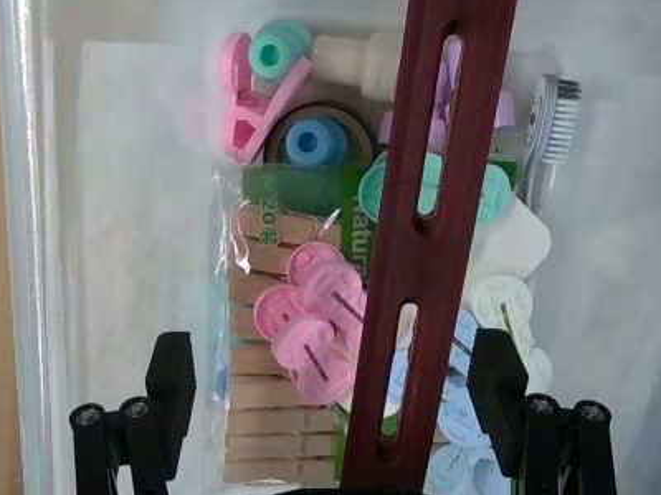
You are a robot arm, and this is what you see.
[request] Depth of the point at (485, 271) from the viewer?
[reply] 28.1 cm
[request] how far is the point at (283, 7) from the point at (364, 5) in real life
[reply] 3.3 cm
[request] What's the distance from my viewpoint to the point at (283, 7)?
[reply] 27.2 cm
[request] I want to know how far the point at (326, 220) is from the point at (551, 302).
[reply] 11.5 cm
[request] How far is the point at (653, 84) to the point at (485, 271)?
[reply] 10.3 cm
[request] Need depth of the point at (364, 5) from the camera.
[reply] 27.3 cm
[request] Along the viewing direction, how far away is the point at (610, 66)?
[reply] 27.9 cm
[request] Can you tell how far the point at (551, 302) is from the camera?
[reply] 30.8 cm
